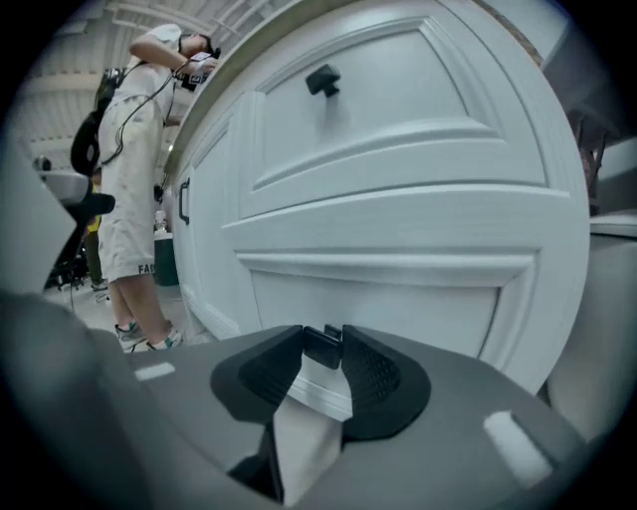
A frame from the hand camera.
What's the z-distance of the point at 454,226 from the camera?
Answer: 2.4 inches
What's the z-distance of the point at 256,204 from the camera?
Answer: 5.8 inches
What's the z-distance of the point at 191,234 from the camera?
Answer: 12.3 inches
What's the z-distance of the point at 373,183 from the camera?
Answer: 3.3 inches
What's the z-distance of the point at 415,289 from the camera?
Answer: 3.1 inches
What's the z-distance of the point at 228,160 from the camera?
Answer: 7.0 inches
